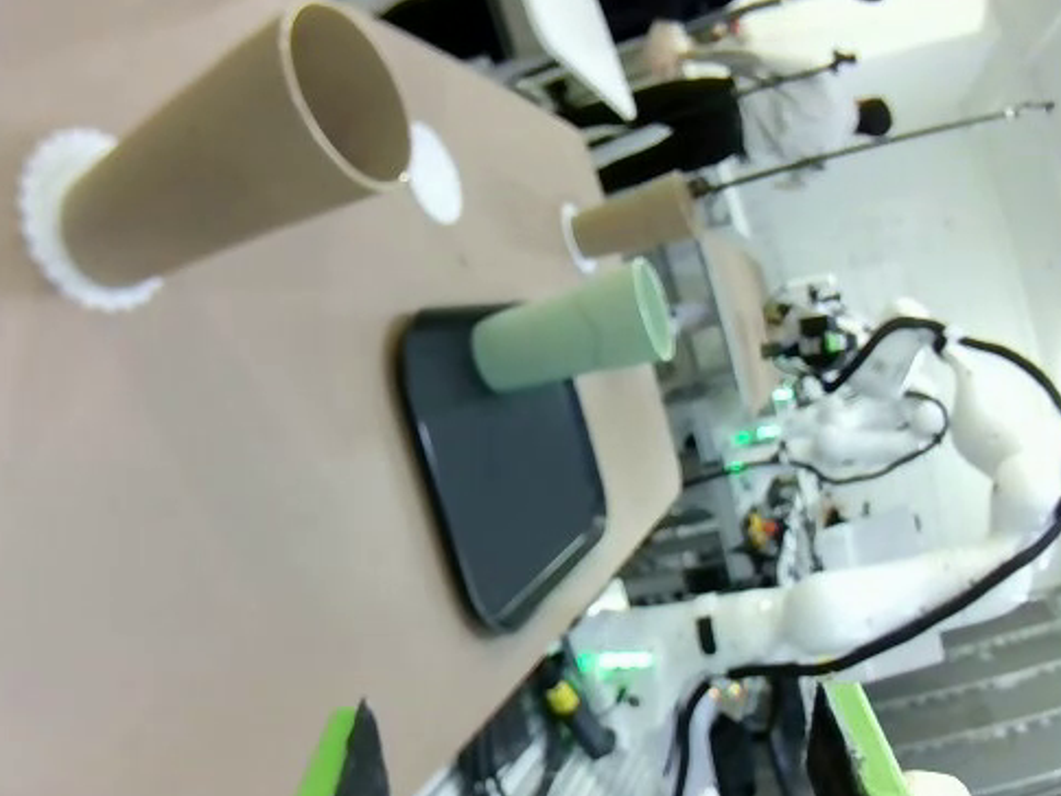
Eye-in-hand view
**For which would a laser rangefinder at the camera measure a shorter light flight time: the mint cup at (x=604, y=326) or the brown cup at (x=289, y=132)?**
the brown cup

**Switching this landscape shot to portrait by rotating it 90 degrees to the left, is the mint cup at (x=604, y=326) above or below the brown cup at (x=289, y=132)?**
above

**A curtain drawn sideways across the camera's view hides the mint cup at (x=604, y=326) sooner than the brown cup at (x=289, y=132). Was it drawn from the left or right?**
right

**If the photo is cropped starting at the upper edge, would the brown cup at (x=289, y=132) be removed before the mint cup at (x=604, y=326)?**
yes

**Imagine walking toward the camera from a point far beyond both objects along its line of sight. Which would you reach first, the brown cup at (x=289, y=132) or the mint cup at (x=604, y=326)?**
the mint cup

